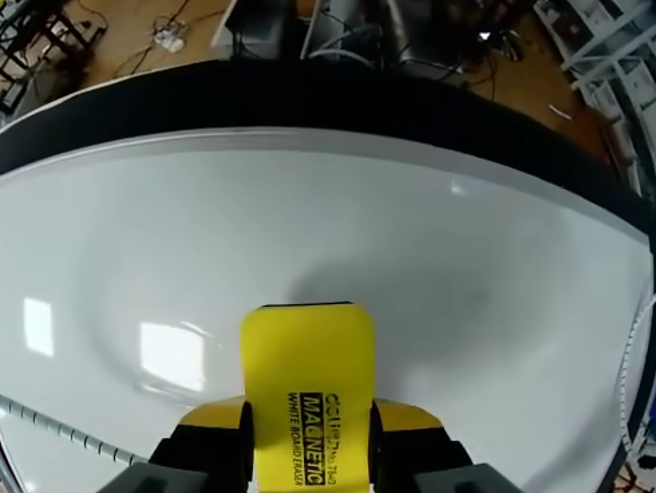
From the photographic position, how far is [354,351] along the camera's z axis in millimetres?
91

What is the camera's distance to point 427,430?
6.9 centimetres

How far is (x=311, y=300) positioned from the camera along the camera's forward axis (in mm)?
149

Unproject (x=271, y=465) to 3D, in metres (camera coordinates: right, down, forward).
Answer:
(-0.020, 0.080, 0.079)

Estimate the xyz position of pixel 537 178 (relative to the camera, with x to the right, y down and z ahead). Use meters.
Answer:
(0.166, -0.059, 0.175)

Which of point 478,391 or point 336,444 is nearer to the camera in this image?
point 336,444

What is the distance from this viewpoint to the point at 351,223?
156 millimetres

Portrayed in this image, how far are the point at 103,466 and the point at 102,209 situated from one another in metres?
0.203

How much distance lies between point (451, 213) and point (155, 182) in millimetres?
184

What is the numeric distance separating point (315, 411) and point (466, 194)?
6.03 inches

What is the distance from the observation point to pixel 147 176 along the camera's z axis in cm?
15.0

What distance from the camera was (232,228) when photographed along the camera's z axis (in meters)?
0.150

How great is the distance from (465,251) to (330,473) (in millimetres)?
142

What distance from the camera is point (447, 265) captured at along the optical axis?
158mm

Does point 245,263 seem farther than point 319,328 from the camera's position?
Yes

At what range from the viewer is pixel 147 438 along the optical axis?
127 mm

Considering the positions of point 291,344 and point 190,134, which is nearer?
point 291,344

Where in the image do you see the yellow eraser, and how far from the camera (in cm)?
(307,355), 9.0 cm
